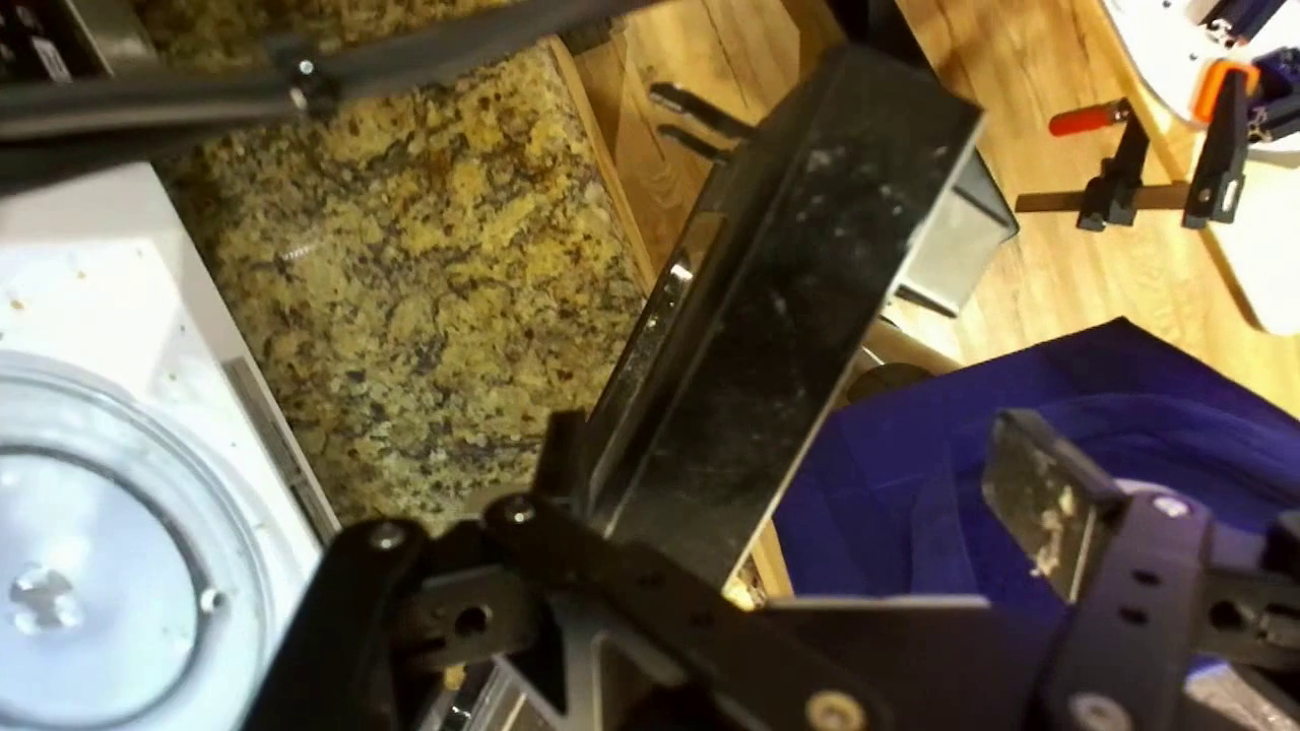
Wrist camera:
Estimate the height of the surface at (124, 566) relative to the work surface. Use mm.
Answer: 63
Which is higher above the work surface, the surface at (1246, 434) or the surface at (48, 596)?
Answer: surface at (48, 596)
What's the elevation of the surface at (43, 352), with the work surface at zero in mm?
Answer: 62
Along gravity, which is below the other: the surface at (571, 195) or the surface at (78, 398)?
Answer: surface at (571, 195)
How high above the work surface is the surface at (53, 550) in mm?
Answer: 64
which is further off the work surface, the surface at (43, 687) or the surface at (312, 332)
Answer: surface at (43, 687)
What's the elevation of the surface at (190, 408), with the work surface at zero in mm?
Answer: 60
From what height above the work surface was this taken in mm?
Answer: 432
